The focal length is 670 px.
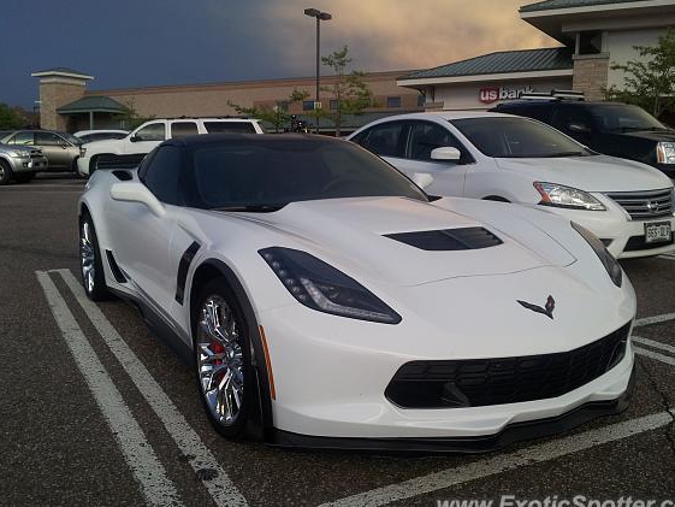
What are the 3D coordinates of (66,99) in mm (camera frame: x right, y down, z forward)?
(-24594, -13996, 60617)

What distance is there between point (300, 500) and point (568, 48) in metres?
30.6

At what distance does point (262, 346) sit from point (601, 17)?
87.0 ft

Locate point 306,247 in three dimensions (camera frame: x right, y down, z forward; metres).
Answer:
(-0.13, -0.03, 2.82)

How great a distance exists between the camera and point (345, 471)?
2656 millimetres

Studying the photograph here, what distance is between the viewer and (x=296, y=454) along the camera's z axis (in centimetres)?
278

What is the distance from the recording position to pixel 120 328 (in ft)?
15.4

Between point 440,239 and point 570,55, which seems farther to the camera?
point 570,55

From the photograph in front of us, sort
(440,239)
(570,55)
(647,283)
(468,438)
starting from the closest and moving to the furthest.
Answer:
(468,438) → (440,239) → (647,283) → (570,55)

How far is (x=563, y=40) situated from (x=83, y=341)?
2916cm

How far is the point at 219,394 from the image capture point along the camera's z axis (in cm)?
295

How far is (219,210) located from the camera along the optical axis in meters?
3.52

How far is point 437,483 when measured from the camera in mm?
2555

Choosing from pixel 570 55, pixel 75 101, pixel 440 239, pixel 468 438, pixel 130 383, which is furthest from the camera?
pixel 75 101

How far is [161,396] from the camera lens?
345 cm

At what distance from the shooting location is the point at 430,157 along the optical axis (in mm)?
6759

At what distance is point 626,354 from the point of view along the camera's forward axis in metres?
2.89

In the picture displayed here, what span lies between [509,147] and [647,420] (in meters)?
4.00

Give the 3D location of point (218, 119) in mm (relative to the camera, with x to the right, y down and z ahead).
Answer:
(-2633, -2953, 14736)

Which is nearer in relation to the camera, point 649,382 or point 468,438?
point 468,438

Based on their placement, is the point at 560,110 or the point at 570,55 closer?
the point at 560,110

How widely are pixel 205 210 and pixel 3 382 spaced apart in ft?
4.81

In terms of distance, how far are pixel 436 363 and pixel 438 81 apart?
2898 cm
